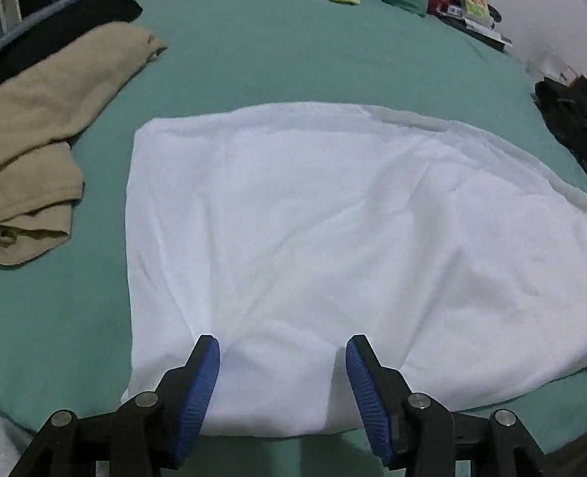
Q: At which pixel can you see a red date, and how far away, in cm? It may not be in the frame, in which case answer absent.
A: absent
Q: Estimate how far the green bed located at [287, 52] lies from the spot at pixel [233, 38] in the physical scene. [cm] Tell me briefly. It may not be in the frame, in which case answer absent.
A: Roughly 7.9 centimeters in a straight line.
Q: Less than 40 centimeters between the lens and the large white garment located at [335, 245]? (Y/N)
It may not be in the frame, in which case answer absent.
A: Y.
